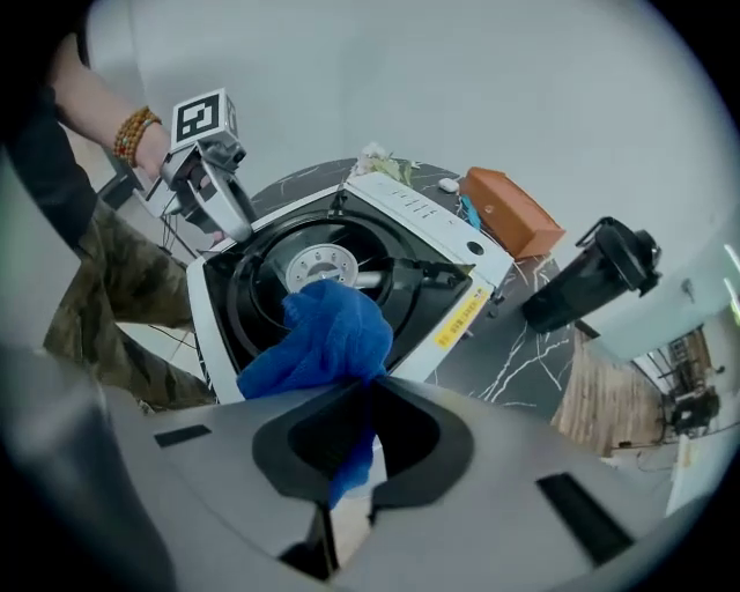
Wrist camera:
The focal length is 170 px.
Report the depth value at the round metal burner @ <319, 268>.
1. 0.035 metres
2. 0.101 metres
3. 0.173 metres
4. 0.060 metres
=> 3
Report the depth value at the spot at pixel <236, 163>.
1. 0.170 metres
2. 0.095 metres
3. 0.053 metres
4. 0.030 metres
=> 1
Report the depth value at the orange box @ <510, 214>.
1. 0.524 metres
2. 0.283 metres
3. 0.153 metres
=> 2
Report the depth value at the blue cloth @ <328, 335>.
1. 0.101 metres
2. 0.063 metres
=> 1
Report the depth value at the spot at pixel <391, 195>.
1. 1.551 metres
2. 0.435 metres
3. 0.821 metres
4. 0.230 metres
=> 4
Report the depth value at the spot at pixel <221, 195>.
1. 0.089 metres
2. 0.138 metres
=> 2
